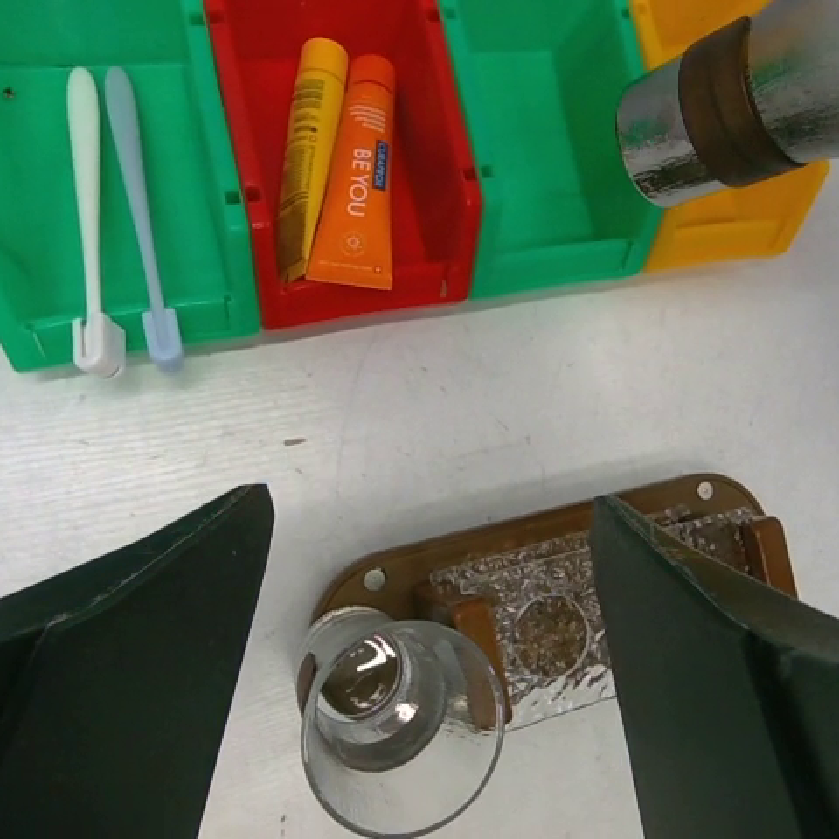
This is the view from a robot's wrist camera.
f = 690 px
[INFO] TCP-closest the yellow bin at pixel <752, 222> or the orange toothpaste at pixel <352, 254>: The orange toothpaste.
